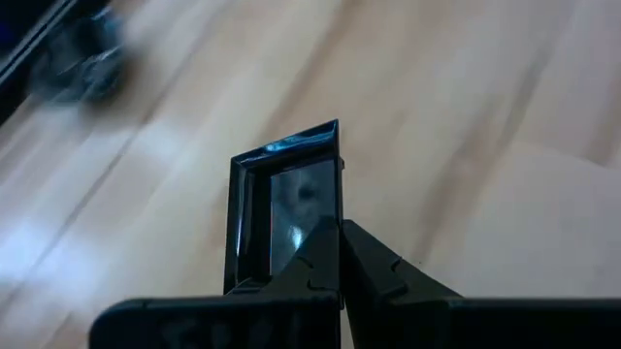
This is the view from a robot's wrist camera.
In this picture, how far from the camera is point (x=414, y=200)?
164 mm
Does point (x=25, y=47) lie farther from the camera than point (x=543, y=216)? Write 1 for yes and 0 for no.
1
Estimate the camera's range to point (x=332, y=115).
194 mm
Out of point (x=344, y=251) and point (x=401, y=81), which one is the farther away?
point (x=401, y=81)
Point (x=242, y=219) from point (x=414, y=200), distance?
88 mm
